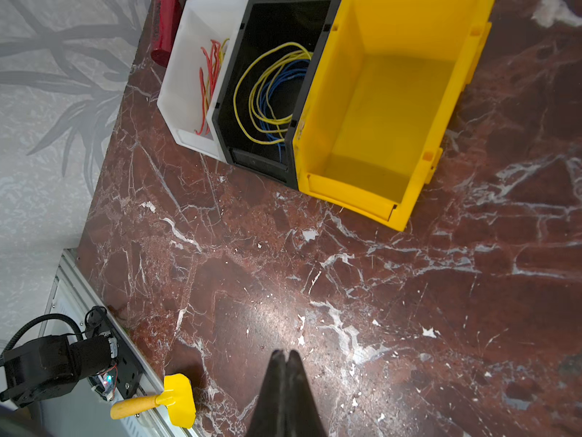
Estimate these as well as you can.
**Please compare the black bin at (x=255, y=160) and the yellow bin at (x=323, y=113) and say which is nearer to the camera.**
The yellow bin.

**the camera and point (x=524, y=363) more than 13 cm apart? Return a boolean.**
true

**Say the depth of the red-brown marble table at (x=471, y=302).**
It's roughly 23.7 cm from the lens.

